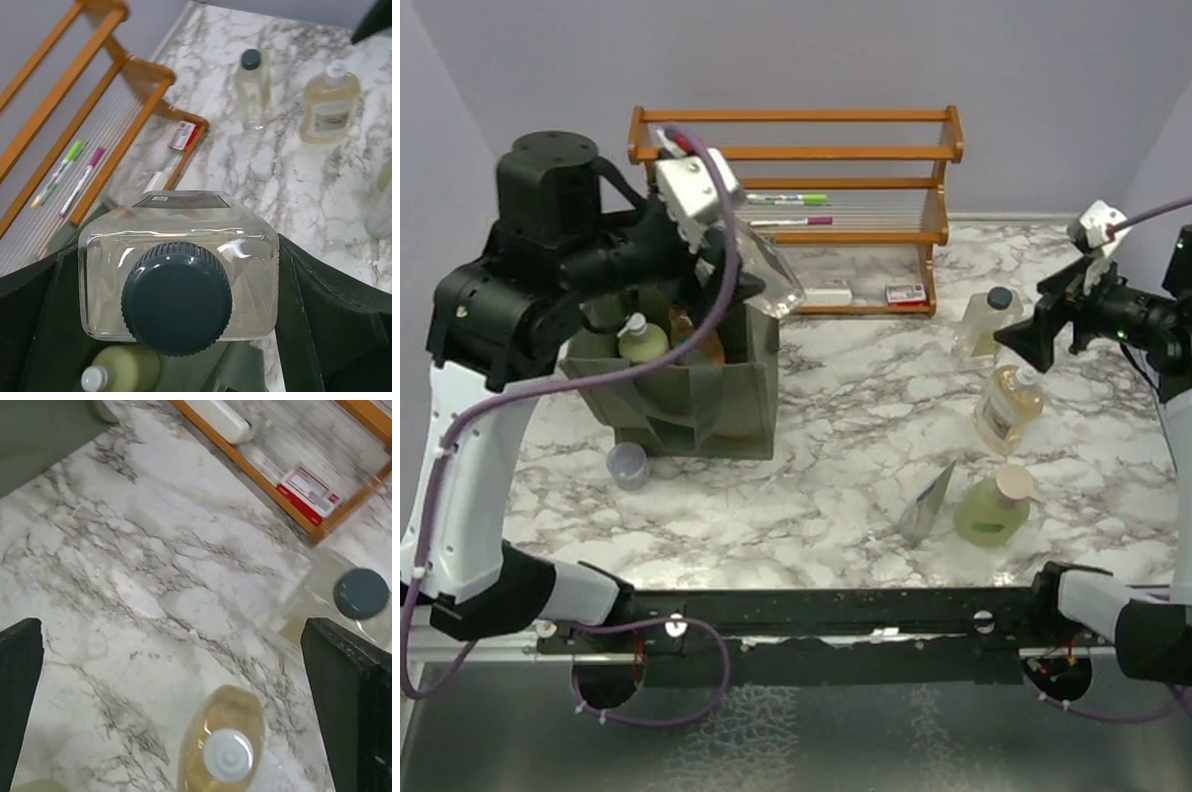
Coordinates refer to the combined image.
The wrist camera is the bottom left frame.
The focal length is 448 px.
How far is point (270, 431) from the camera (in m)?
0.557
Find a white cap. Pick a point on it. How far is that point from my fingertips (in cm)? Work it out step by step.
Where the fingertips would meet: at (173, 625), depth ~ 14.9 cm
White cap: at (220, 750), depth ~ 26.2 cm
Forward = object depth - fingertip depth = 26.2 - 14.9 = 11.3 cm
Right of the fingertips ~ 2.3 cm
Down from the fingertips ~ 8.8 cm
Straight-line distance = sqrt(forward**2 + right**2 + down**2) = sqrt(11.3**2 + 2.3**2 + 8.8**2) = 14.5 cm
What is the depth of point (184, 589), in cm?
48.5
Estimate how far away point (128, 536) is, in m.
0.504
